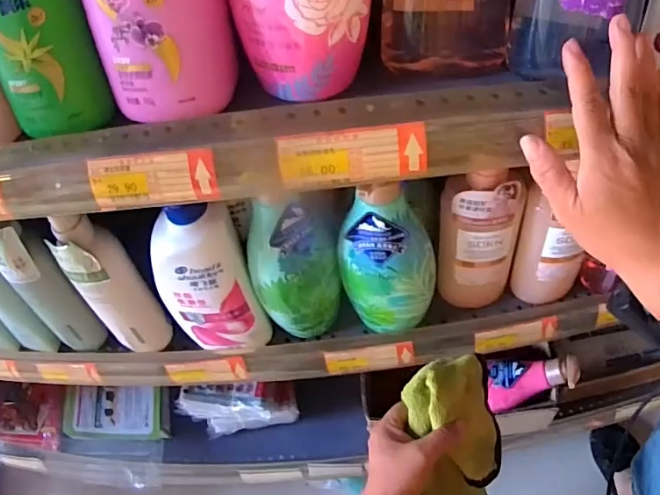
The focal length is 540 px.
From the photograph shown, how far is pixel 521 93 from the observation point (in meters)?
0.329

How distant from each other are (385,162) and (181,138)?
138 mm

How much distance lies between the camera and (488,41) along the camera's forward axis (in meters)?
0.342

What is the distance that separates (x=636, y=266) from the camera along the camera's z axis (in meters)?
0.284

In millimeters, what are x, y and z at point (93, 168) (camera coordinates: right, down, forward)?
(-164, -45, 339)

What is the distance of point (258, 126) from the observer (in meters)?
0.342

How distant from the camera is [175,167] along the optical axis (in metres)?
0.337

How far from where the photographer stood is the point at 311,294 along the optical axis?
514 mm

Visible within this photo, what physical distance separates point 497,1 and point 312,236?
0.815 feet

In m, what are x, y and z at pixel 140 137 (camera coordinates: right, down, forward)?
(-0.132, -0.068, 0.347)

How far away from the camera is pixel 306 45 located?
302 millimetres

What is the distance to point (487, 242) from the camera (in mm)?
467

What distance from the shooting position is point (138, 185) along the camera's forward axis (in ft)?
1.127

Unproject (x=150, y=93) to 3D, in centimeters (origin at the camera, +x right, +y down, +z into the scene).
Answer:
(-11.7, -9.0, 31.8)
